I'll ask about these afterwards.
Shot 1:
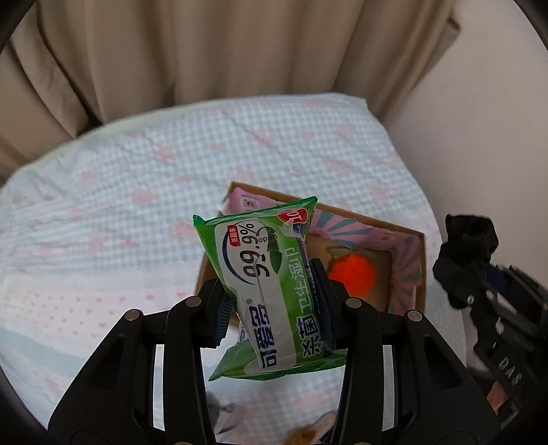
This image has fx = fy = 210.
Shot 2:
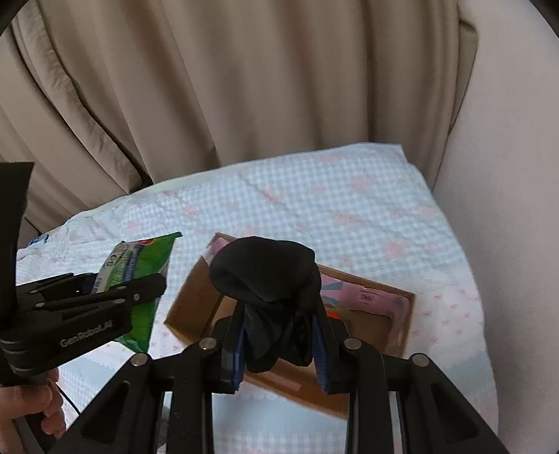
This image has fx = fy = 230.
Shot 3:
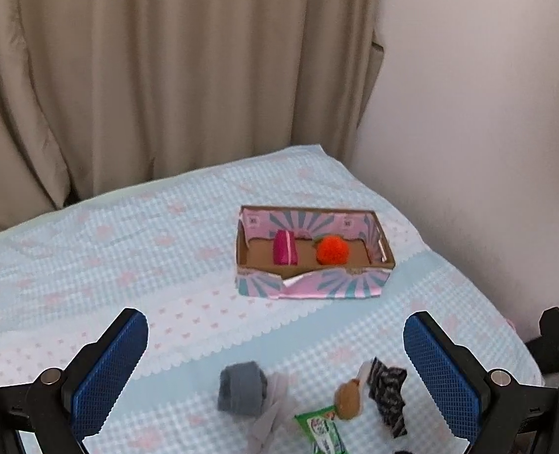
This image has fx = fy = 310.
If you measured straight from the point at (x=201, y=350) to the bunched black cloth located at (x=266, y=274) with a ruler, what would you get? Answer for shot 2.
The distance is about 1.7 inches.
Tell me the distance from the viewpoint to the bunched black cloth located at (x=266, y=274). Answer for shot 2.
Its depth is about 4.0 inches.
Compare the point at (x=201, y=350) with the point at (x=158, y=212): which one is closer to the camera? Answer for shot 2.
The point at (x=201, y=350), it seems.
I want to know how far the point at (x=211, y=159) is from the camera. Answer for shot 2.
The camera is 29.5 inches from the point at (x=211, y=159).
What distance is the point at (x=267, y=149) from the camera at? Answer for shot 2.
About 26.5 inches.
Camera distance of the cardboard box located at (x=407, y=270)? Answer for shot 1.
I'd estimate 11.5 inches.
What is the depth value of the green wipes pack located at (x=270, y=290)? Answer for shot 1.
The depth is 3.1 inches.
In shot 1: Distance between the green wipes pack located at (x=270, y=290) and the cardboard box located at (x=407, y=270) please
12.4 inches or so.
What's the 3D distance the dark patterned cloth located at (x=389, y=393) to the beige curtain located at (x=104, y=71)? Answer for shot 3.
About 36.5 inches.
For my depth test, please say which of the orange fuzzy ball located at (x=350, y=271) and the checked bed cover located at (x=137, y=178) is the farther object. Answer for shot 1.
The checked bed cover sits farther back.
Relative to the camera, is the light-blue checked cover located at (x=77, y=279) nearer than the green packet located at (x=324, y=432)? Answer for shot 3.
No.
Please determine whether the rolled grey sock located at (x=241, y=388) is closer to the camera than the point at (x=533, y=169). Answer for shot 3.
Yes.
